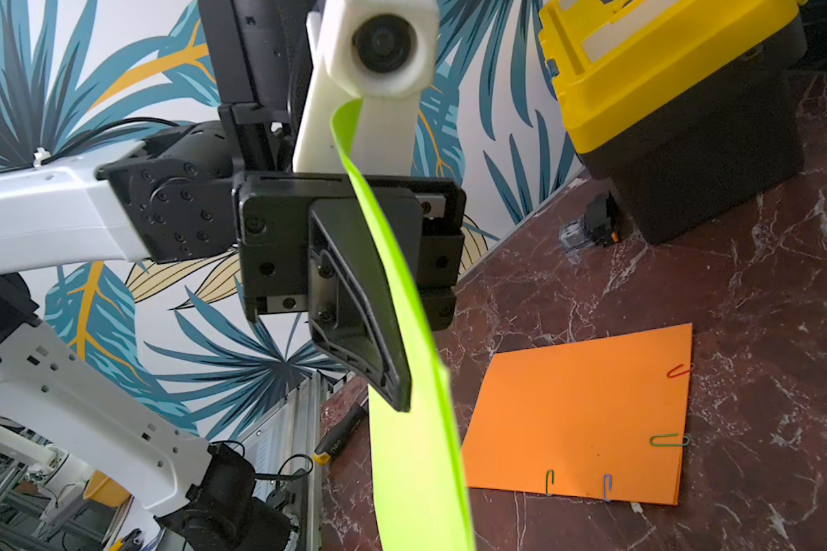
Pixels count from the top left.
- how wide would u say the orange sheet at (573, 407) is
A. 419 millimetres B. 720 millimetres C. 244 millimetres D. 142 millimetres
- D
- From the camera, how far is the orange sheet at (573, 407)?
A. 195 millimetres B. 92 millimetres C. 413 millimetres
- C
